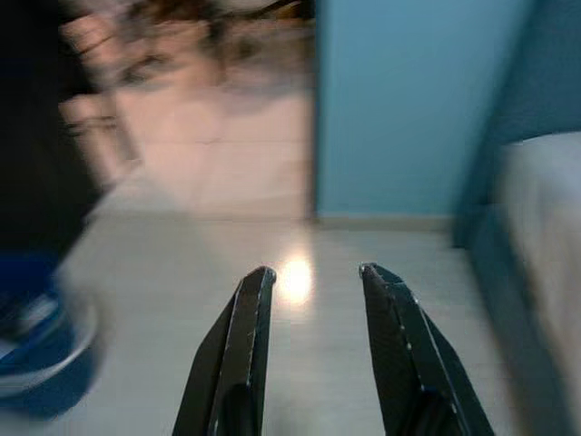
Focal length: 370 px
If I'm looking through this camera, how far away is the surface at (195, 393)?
roughly 6.7 cm
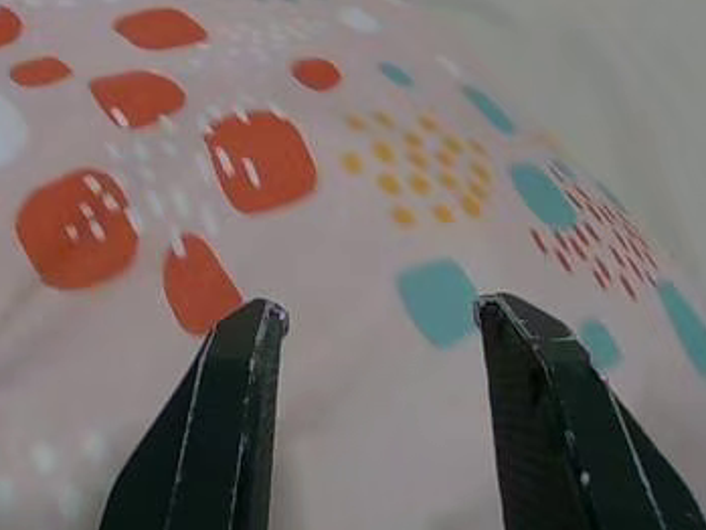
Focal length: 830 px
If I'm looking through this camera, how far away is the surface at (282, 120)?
roughly 25.9 cm
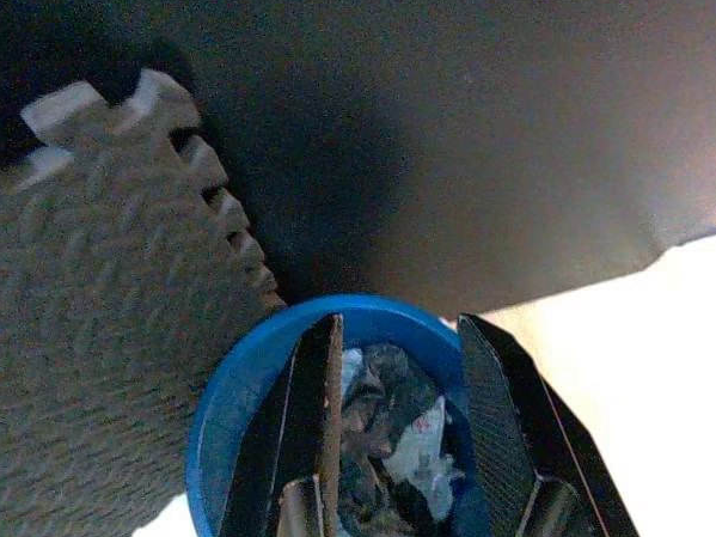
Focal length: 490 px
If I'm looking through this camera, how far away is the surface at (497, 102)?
roughly 32.6 cm
